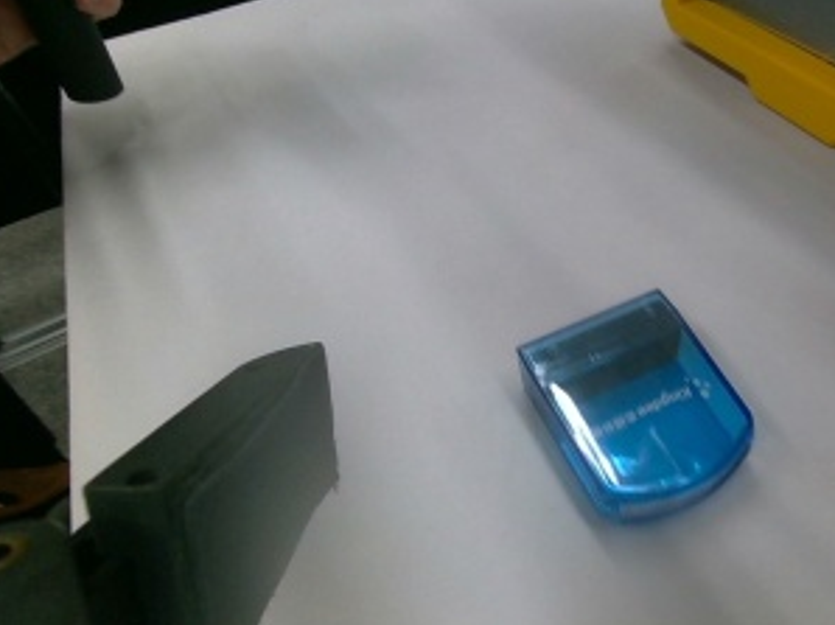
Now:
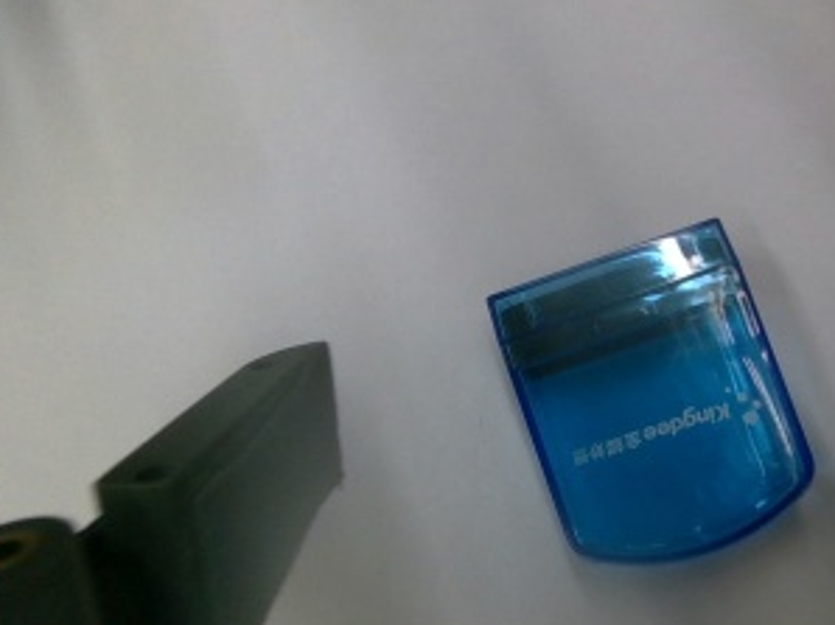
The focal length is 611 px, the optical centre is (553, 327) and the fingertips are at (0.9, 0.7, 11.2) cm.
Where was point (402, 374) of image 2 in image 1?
[442, 425]
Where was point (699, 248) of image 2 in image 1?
[650, 307]
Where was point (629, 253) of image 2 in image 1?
[610, 312]
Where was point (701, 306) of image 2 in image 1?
[661, 338]
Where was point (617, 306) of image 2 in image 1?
[604, 341]
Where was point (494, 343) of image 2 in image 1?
[519, 386]
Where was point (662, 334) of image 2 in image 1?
[636, 353]
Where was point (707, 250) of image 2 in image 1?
[656, 308]
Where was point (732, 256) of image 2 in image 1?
[673, 309]
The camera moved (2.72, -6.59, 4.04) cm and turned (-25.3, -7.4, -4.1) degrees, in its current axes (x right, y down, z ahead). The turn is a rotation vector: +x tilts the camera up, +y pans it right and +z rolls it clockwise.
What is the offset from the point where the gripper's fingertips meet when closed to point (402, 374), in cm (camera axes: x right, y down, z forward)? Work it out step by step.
Same point in image 1: (442, 425)
Lens distortion: small
With the camera's turn undone = (442, 425) rotated by (25.3, 7.4, 4.1) degrees = (524, 144)
Shift in y = 144 - 374 = -230 px
Pixels from centre = 144 - 327 = -183 px
Depth = (focal length * move down - pixels from centre * move ahead) / shift = (611 * (-6.59) - (-183) * 4.04) / (-230) = (-4026.49 - (-739.32)) / (-230) = -3287.17 / (-230) = 14.3 cm
Right of the camera = (x - centre x) * depth / focal length = (402 - 553) * 14.3 / 611 = -3.5 cm
Down from the camera = (y - centre y) * depth / focal length = (374 - 327) * 14.3 / 611 = 1.1 cm
From the fingertips = (right, down, depth) - fingertips = (-3.5, 1.1, 14.3) - (0.9, 0.7, 11.2) = (-4.4, 0.4, 3.1) cm
Would the fingertips close on that exact spot? no
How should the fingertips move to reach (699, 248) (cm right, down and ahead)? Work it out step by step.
Same point in image 1: (650, 307)
Lens distortion: small
With the camera's turn undone = (650, 307) rotated by (25.3, 7.4, 4.1) degrees = (764, 19)
Shift in y = 19 - 248 = -229 px
Pixels from centre = 19 - 327 = -308 px
Depth = (focal length * move down - pixels from centre * move ahead) / shift = (611 * (-6.59) - (-308) * 4.04) / (-229) = (-4026.49 - (-1244.32)) / (-229) = -2782.17 / (-229) = 12.1 cm
Right of the camera = (x - centre x) * depth / focal length = (699 - 553) * 12.1 / 611 = 2.9 cm
Down from the camera = (y - centre y) * depth / focal length = (248 - 327) * 12.1 / 611 = -1.6 cm
From the fingertips = (right, down, depth) - fingertips = (2.9, -1.6, 12.1) - (0.9, 0.7, 11.2) = (2.0, -2.3, 0.9) cm
Would the fingertips close on that exact spot? no
